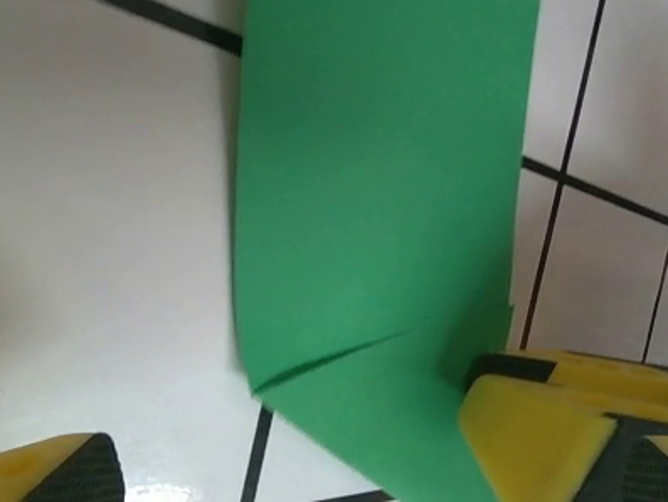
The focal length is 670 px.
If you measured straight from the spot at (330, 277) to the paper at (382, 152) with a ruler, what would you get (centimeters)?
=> Approximately 3.2cm.
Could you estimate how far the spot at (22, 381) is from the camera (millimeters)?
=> Approximately 115mm.
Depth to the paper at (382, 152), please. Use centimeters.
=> Approximately 15.7cm.
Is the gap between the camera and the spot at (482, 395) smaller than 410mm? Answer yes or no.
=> Yes.
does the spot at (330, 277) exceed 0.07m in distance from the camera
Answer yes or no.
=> Yes.
